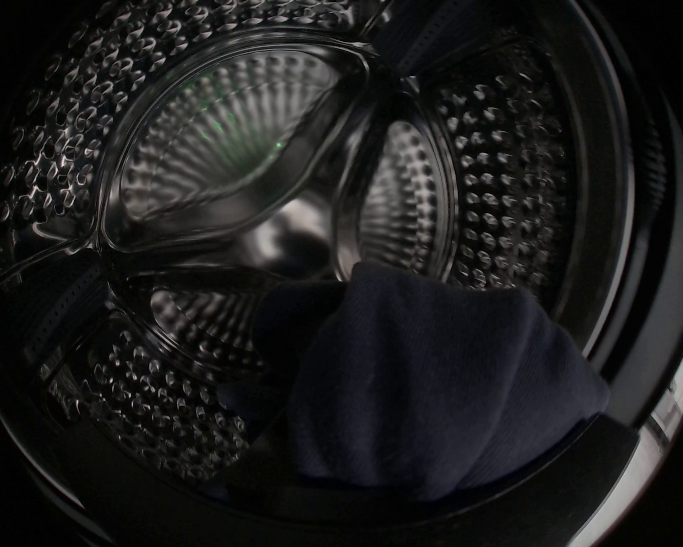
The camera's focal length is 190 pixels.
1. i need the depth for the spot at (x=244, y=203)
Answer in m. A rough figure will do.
Roughly 0.15 m from the viewpoint.
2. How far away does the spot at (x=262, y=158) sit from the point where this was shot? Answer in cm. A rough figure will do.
Looks like 14 cm.
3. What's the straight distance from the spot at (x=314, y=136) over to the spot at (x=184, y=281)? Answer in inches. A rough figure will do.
Just about 8 in.
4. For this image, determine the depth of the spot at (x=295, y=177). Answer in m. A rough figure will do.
It's roughly 0.16 m from the lens.
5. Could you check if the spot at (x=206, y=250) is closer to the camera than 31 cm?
yes
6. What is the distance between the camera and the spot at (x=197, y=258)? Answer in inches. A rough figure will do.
Close to 6 in.
